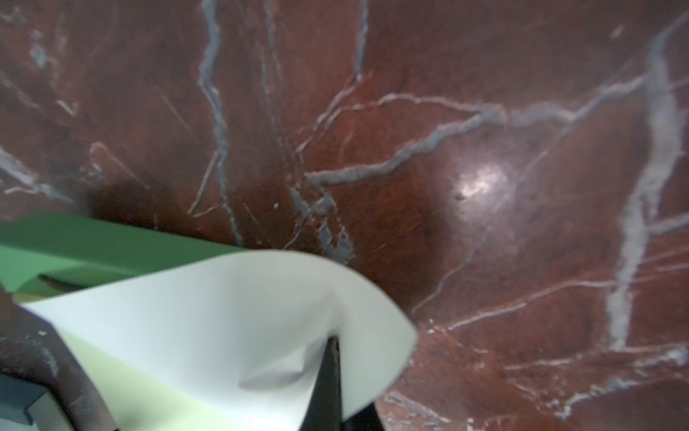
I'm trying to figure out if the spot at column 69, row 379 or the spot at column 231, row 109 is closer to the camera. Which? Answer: the spot at column 231, row 109
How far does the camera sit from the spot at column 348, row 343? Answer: 8.6 centimeters
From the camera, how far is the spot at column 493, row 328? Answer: 8.2 centimeters
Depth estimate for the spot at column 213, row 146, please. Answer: 6.8 centimeters
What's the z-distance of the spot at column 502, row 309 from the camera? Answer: 7.8 centimeters
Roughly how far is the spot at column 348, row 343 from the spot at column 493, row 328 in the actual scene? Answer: 5.0 centimeters
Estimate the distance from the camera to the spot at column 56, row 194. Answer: 8.4 centimeters
